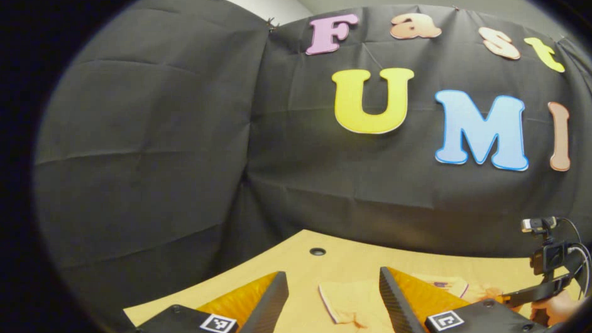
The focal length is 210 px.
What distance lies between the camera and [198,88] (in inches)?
32.78

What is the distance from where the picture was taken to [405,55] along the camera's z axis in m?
0.66

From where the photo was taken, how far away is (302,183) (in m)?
0.92

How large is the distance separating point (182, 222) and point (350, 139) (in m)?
0.85

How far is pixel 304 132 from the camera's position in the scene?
3.013 feet

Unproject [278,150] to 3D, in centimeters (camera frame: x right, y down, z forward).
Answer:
(-9.1, -9.1, 100.3)

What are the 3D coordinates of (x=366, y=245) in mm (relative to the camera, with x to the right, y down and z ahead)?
(270, 356, 697)

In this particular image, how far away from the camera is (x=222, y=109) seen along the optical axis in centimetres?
97.7

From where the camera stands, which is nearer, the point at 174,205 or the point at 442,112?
the point at 442,112

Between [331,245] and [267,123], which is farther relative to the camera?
[267,123]

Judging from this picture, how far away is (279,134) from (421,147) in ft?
2.17

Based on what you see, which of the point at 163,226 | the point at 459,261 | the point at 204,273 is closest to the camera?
the point at 459,261

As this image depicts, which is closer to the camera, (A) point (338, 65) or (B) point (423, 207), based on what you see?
(B) point (423, 207)

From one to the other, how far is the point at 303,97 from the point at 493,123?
2.768ft

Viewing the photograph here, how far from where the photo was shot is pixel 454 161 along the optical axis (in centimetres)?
54.7

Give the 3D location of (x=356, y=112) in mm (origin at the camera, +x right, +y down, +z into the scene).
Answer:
(244, -263, 785)

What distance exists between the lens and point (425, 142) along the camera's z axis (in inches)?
24.40

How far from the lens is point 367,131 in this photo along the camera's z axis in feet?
2.50

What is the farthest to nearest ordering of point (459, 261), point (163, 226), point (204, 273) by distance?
point (204, 273)
point (163, 226)
point (459, 261)

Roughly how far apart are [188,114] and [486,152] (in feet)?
4.03

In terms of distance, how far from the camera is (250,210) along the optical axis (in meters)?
1.11

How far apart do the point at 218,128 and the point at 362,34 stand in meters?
0.90

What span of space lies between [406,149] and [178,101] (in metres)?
0.98
